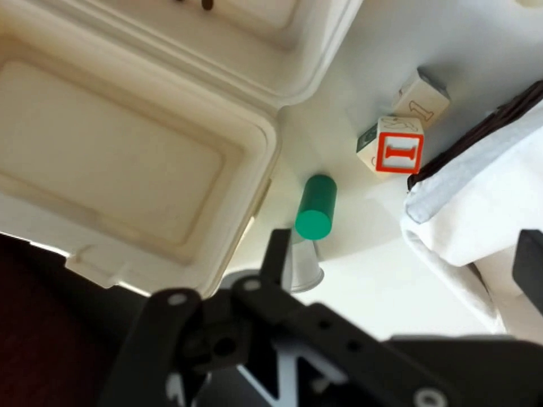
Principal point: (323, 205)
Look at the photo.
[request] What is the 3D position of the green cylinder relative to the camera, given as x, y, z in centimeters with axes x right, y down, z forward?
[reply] (-0.7, 1.0, 31.3)
